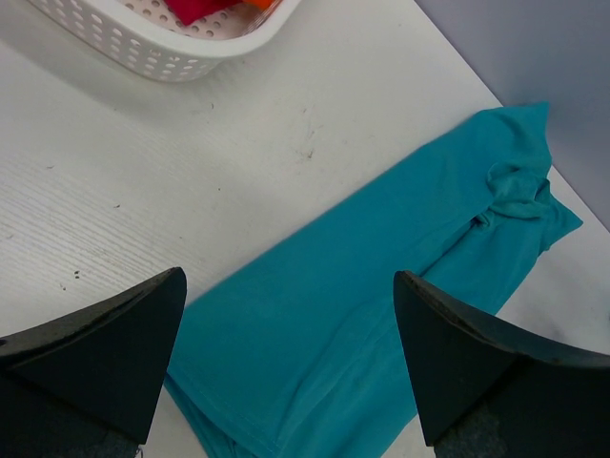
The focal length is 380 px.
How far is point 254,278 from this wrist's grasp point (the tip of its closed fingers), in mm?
153

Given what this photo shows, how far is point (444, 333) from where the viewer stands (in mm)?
96

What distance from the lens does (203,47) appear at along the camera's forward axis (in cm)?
21.2

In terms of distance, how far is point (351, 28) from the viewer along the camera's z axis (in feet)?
1.31

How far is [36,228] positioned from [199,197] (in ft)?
0.35

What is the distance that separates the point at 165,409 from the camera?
25.1 centimetres

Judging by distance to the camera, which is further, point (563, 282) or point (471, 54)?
point (563, 282)

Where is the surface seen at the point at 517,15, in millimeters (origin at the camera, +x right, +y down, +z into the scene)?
(250, -253, 432)

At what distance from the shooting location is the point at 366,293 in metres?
0.35

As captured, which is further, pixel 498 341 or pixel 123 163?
pixel 123 163

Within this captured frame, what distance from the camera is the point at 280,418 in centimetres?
28.8

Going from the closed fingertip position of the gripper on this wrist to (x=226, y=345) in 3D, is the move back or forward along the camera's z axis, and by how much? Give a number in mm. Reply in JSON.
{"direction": "forward", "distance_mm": 126}

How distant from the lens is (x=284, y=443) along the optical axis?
28.7 centimetres

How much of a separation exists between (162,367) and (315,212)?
9.09 inches

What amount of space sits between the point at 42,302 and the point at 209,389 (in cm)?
12.1

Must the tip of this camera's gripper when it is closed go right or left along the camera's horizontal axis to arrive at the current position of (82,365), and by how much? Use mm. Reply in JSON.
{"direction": "left", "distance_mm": 43}

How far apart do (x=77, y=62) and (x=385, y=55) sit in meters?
0.31

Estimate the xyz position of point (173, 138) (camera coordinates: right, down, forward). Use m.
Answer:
(-0.098, -0.071, 0.283)

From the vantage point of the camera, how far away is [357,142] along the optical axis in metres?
0.38

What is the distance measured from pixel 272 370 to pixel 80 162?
0.664 ft

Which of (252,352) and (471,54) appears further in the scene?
(471,54)

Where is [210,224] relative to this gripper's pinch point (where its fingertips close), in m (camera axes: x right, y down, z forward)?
(-0.066, -0.024, 0.138)

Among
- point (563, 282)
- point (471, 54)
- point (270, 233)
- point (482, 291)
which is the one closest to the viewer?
point (270, 233)

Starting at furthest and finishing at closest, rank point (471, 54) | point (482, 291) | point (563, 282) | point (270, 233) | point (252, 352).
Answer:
1. point (563, 282)
2. point (471, 54)
3. point (482, 291)
4. point (270, 233)
5. point (252, 352)

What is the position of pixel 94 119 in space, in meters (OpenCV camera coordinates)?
(-0.144, -0.078, 0.256)

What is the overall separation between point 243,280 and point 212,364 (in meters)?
0.07

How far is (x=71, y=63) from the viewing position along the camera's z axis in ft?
0.83
